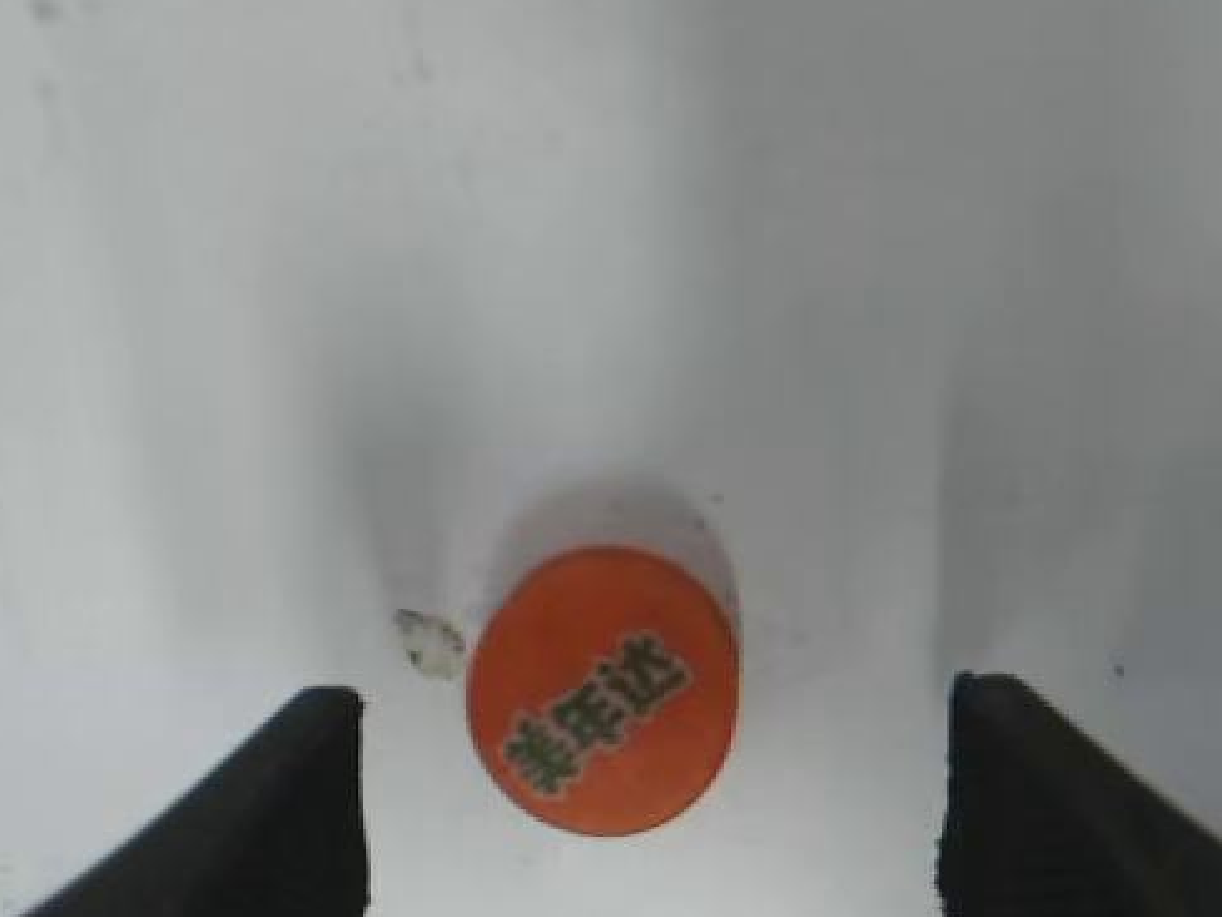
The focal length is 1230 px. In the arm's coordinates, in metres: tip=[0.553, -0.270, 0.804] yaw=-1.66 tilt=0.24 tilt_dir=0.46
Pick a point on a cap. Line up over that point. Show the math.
Cap: at (607, 690)
Going straight down, the gripper lands at: (664, 756)
Offset right in the picture ≈ -0.006 m
Offset up in the picture ≈ 0.008 m
Picture right, in the arm's axes = (cos(yaw), sin(yaw)) = (cos(-1.66), sin(-1.66)) = (-0.089, -0.996)
Picture up, in the arm's axes = (-sin(yaw), cos(yaw)) = (0.996, -0.089)
Move = offset right × picture right + offset up × picture up = -0.006 × (-0.089, -0.996) + 0.008 × (0.996, -0.089) = (0.009, 0.005) m
Goal = tip + move = (0.553, -0.270) + (0.009, 0.005) = (0.562, -0.265) m
Distance to move = √(0.009² + 0.005²) = 0.010 m
Lined up before moving (within 0.02 m)? 0.010 < 0.02, so yes
